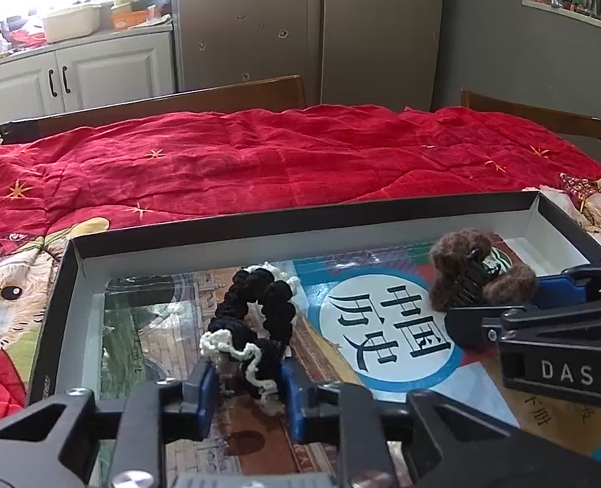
### Estimate depth: the point at (x=207, y=19). Answer in cm. Just the number.
105.9

### 300 centimeters — is the point at (x=139, y=10) closer than that to the camera? Yes or no?
yes

### Depth reading at the point at (x=311, y=289), in cm? Just the number.
21.9

